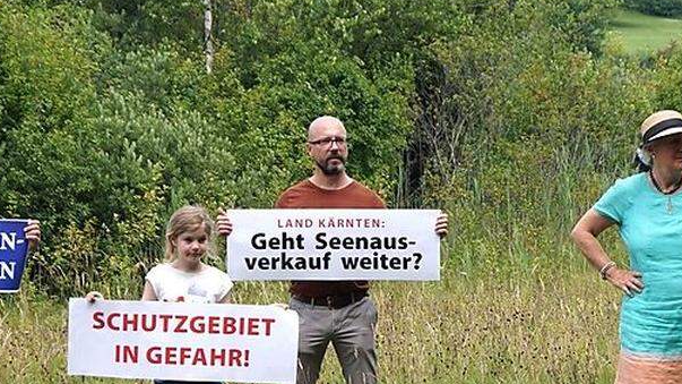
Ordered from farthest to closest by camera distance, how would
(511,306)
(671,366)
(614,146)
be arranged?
(614,146), (511,306), (671,366)

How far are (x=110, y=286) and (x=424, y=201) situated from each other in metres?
8.51

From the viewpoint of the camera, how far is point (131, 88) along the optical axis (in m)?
24.3

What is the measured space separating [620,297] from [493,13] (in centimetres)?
1970

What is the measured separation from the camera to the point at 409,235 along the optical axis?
26.7 ft

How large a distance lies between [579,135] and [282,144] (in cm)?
457

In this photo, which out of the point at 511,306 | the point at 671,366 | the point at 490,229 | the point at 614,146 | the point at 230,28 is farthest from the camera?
the point at 230,28

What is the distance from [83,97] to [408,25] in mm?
12920

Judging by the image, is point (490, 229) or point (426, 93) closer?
point (490, 229)

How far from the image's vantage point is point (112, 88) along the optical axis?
69.1 feet

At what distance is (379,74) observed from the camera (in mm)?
29672

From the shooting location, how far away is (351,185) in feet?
26.6

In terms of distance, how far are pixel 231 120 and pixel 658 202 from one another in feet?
61.7

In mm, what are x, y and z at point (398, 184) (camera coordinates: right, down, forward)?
(946, -130, 27068)

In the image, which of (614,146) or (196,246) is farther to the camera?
(614,146)

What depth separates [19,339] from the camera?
37.2 ft

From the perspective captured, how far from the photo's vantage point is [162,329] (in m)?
7.54

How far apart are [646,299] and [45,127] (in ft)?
40.0

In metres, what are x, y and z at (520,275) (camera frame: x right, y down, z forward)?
(1.65, 0.77, 15.03)

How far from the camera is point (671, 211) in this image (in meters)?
6.95

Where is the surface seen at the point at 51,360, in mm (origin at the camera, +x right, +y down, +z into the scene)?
(-1853, 1083, 10717)

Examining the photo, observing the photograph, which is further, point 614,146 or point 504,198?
point 614,146

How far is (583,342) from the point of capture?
409 inches
